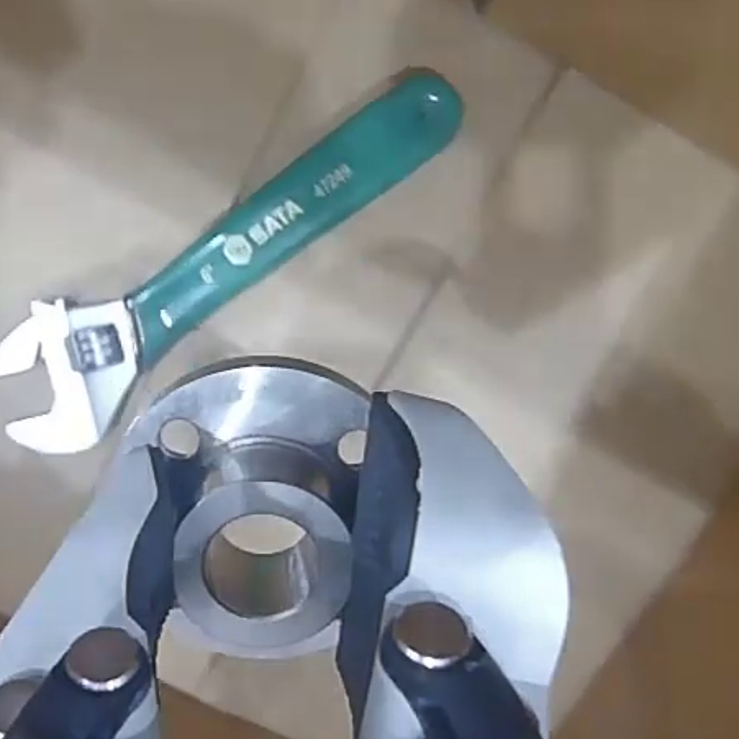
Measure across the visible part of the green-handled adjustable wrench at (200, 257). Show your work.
Actual size ≈ 13.7 cm
Edge pixels: (51, 385), (421, 69)
Size in pixels = sqrt((421 - 51)^2 + (385 - 69)^2) = 487 px
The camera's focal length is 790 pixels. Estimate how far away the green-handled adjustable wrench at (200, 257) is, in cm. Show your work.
Distance = focal length * actual size / size in pixels = 790 * 13.7 / 487 = 22.2 cm
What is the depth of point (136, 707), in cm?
8.7
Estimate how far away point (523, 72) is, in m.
0.216
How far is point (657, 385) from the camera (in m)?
0.241
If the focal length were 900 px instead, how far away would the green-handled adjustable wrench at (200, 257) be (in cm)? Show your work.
Distance = focal length * actual size / size in pixels = 900 * 13.7 / 487 = 25.3 cm
